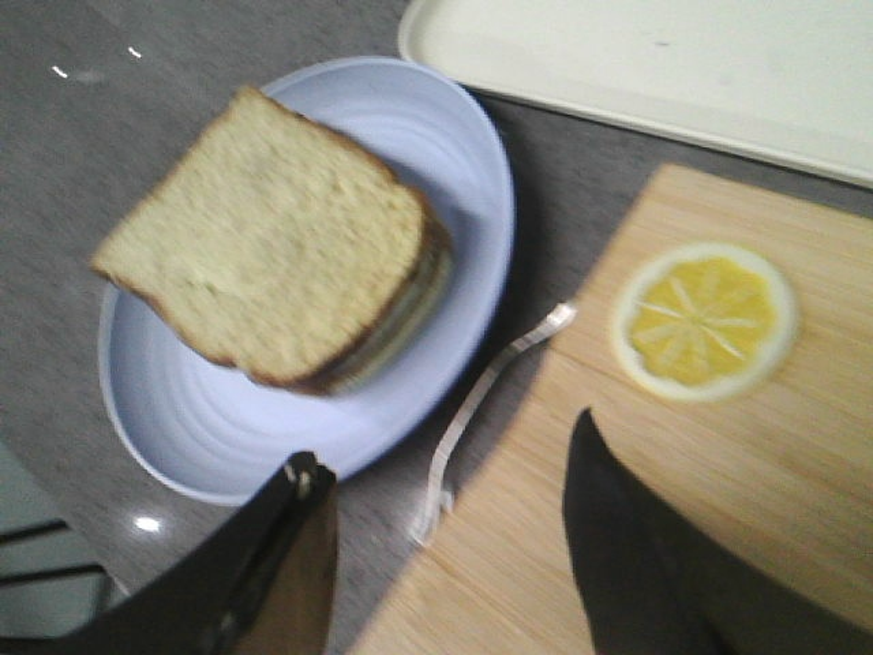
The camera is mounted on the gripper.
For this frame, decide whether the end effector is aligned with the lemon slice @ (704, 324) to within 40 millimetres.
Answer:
no
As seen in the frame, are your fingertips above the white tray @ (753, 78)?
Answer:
No.
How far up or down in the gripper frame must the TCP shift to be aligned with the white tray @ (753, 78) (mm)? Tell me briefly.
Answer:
It's 63 millimetres up.
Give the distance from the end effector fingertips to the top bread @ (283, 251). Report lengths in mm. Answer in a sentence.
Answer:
The distance separating the top bread @ (283, 251) from the fingertips is 182 millimetres.
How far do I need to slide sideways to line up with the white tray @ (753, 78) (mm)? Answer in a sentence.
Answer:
Measured sideways from the fingers, the position of the white tray @ (753, 78) is 122 millimetres right.
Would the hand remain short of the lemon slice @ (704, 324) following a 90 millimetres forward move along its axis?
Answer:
yes
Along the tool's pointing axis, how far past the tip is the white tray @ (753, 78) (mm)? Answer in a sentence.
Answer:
The forward offset of the white tray @ (753, 78) from the gripper's fingertips along the tool axis is 185 millimetres.
